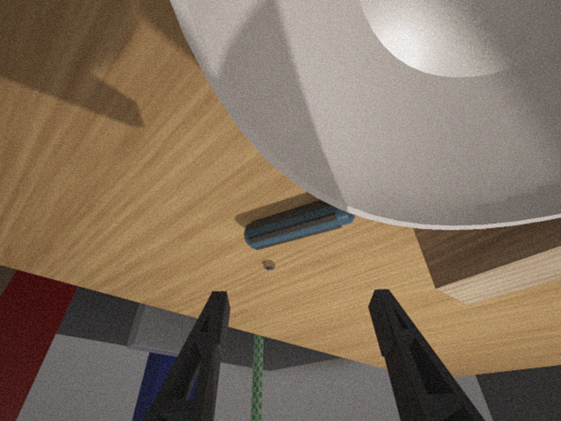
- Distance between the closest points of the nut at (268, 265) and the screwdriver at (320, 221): 1.9 inches
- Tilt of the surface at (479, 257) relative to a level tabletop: 90 deg
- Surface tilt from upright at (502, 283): 90 deg
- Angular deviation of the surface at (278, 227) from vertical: 23 deg
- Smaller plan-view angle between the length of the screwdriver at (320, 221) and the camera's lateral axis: 26 deg
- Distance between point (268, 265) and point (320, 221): 3.8 inches
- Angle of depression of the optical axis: 39 deg
